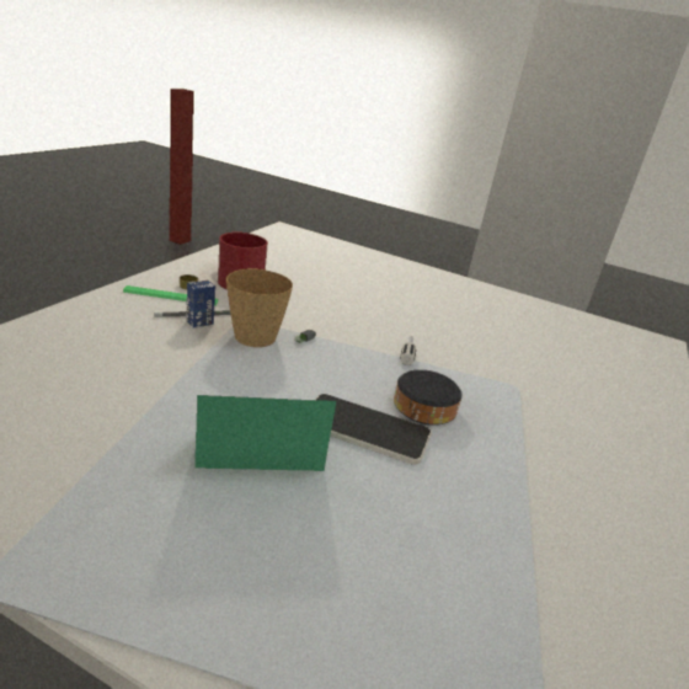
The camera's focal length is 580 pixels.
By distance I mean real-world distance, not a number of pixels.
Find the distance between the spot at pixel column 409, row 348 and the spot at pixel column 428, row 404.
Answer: About 162 millimeters
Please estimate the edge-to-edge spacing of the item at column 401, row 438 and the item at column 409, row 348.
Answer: About 141 millimeters
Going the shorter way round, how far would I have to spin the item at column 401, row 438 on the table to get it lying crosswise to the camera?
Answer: About 20°
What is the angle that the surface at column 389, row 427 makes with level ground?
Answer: About 0°
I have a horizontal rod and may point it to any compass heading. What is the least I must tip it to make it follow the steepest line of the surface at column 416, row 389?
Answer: About 2°
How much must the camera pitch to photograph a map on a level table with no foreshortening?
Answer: About 62°
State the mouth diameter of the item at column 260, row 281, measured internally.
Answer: About 91 millimeters
